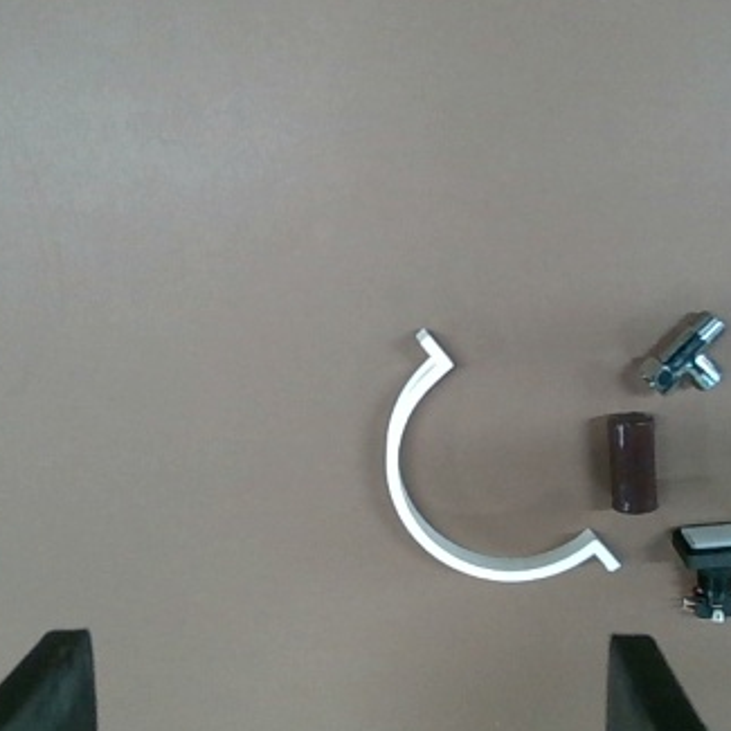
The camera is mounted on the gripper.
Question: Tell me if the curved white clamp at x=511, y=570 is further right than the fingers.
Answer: yes

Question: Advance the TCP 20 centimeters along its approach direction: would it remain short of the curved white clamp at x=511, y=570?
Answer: yes

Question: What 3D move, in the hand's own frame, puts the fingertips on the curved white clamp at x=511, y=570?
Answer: right 8.0 centimeters / down 11.6 centimeters / forward 40.1 centimeters

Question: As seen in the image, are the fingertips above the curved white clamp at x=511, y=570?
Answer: no

